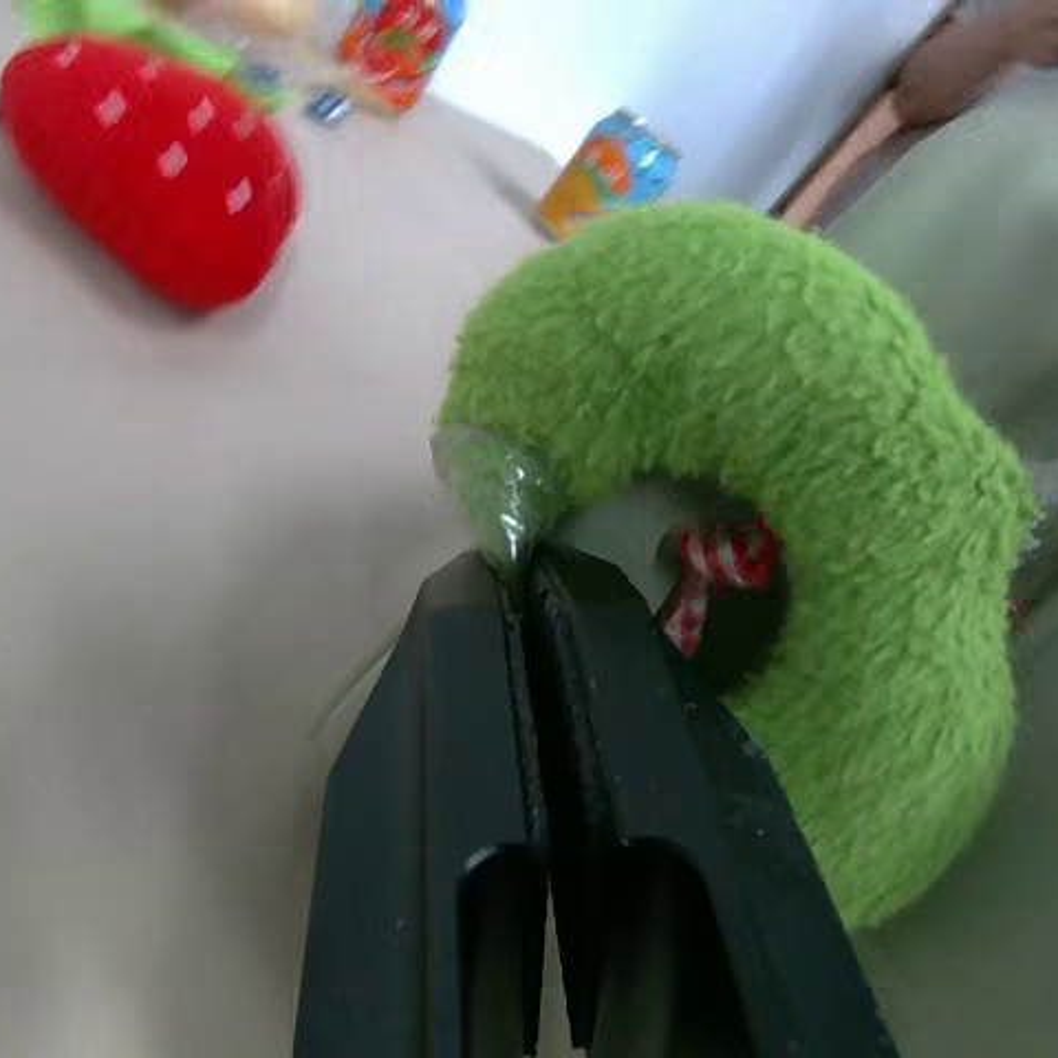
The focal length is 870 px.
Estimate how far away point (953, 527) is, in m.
0.084
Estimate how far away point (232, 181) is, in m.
0.236
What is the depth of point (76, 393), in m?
0.204
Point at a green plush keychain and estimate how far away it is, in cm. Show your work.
Pixel: (768, 474)
Edge pixels: (530, 258), (1008, 750)
Size in the image = √((1008 − 530)² + (750 − 258)²) = 686 px
True size ≈ 7.4 cm
Distance from the camera = focal length × true size / size in the image = 870 × 7.4 / 686 = 9.4 cm
